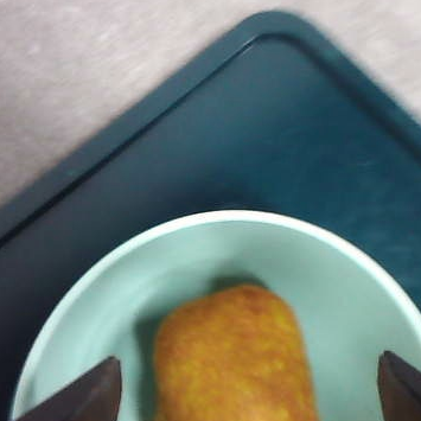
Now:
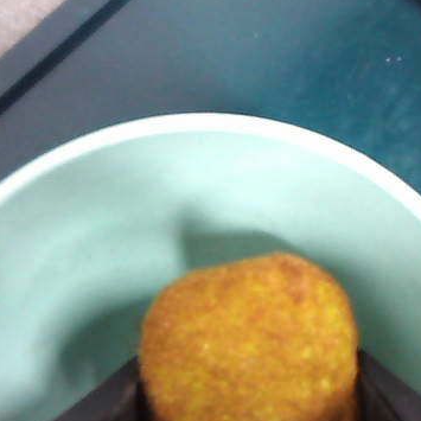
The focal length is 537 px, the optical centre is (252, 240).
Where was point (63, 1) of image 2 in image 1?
[121, 111]
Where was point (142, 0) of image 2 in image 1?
[182, 113]
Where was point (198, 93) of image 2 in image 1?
[223, 182]
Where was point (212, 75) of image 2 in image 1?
[234, 170]
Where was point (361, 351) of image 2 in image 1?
on the gripper
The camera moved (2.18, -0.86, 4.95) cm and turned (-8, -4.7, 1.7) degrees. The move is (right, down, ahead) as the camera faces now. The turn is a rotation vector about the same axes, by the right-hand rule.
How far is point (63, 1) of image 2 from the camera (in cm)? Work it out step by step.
Match in image 1: (121, 111)
Lens distortion: small
Without the rotation = (121, 111) rotated by (8, 4.7, -1.7) degrees = (157, 35)
Shift in x = 157 - 63 = 94 px
Pixels from centre = 157 - 252 = -95 px
Depth = (focal length * move right - pixels from centre * move ahead) / shift = (537 * 2.18 - (-95) * 4.95) / 94 = (1170.66 - (-470.25)) / 94 = 1640.91 / 94 = 17.5 cm
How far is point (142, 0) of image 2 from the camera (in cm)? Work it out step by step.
Match in image 1: (182, 113)
Lens distortion: small
Without the rotation = (182, 113) rotated by (8, 4.7, -1.7) degrees = (219, 33)
Shift in x = 219 - 142 = 77 px
Pixels from centre = 219 - 252 = -33 px
Depth = (focal length * move right - pixels from centre * move ahead) / shift = (537 * 2.18 - (-33) * 4.95) / 77 = (1170.66 - (-163.35)) / 77 = 1334.01 / 77 = 17.3 cm
